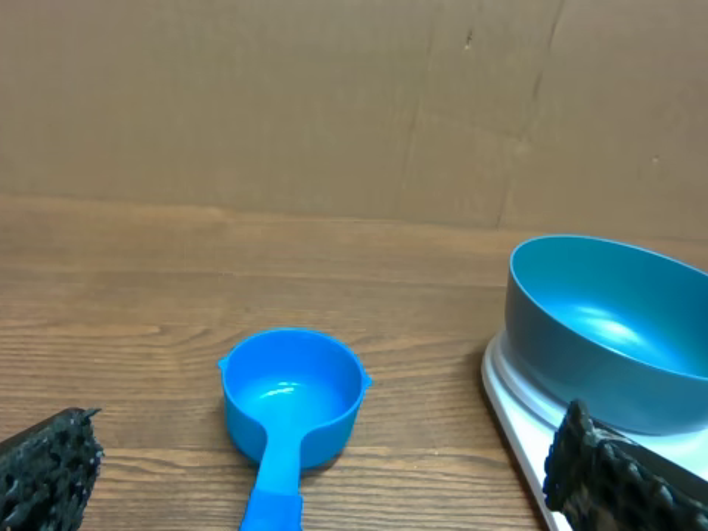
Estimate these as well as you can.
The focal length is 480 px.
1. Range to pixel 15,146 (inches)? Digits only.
20.6
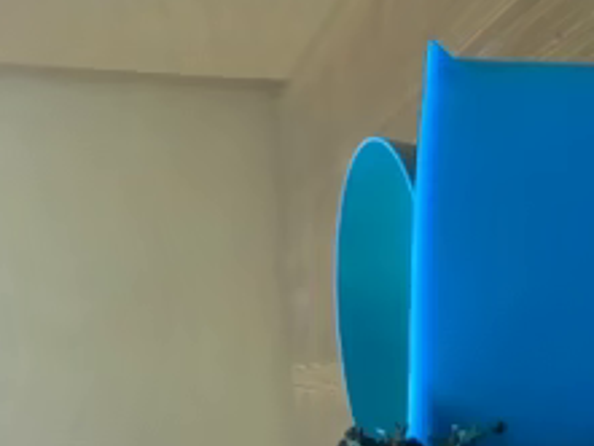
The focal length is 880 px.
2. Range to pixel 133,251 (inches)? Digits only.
45.0
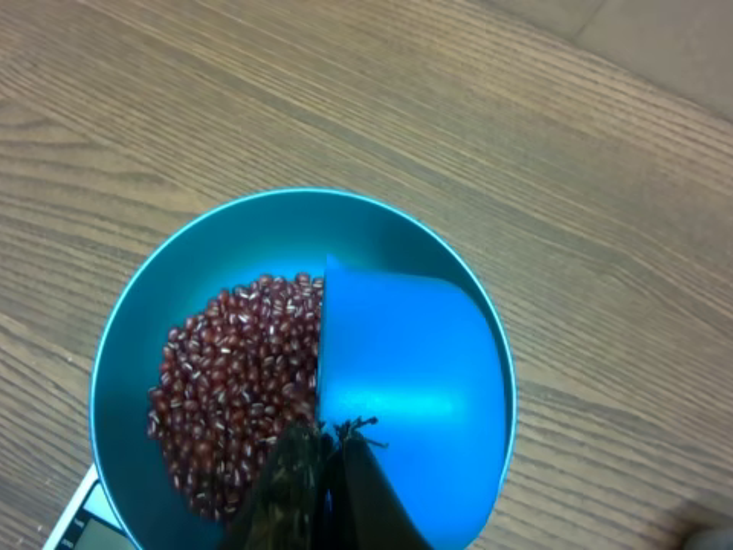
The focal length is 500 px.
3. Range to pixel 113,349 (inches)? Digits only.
7.4
